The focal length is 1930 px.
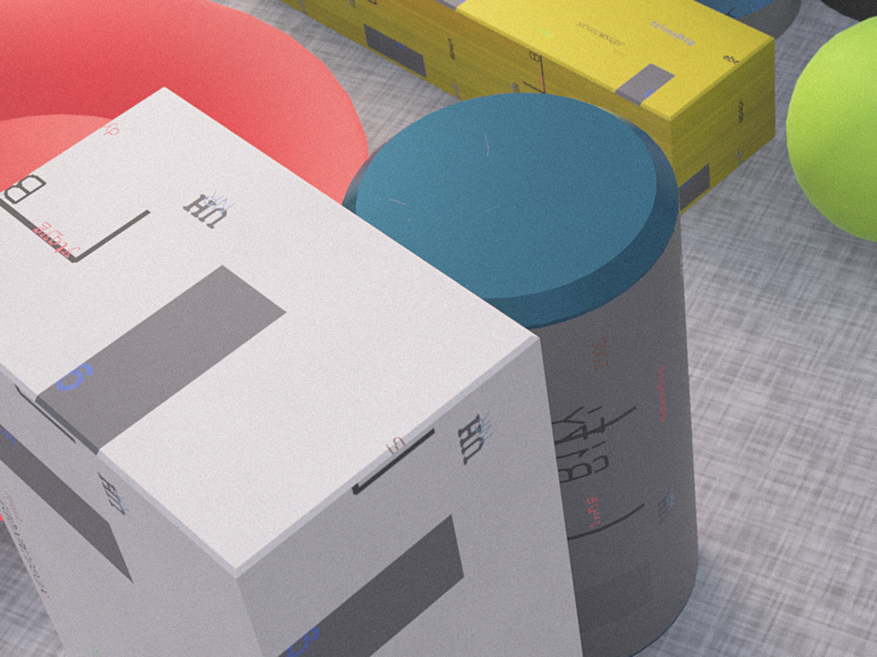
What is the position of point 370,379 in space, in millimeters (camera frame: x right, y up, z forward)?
(-10, -8, 294)

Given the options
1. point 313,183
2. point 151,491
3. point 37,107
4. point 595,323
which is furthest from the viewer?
point 37,107

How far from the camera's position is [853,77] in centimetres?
48.4

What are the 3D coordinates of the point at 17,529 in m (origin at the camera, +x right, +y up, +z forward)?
(-0.081, -0.039, 0.372)

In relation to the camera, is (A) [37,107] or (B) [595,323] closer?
(B) [595,323]

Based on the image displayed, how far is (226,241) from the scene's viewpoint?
0.320 meters

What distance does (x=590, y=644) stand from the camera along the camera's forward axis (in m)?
0.424

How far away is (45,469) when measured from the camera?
0.323 meters

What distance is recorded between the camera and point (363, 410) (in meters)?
0.290

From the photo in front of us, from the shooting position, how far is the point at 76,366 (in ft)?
0.999

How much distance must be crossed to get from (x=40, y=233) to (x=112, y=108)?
272 mm

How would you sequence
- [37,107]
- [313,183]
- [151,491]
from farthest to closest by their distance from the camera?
[37,107]
[313,183]
[151,491]

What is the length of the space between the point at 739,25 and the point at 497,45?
2.68 inches

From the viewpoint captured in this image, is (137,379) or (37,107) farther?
(37,107)

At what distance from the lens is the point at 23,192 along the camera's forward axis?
13.21 inches

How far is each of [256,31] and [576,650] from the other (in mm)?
290

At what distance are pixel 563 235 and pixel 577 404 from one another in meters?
0.033

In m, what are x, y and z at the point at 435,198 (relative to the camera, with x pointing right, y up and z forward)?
(-0.001, 0.025, 0.371)

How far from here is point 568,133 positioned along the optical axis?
37.9 cm

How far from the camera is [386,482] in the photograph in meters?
0.287

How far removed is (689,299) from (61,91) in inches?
8.40

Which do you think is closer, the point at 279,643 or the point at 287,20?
the point at 279,643

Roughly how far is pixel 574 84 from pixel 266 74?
0.102 metres
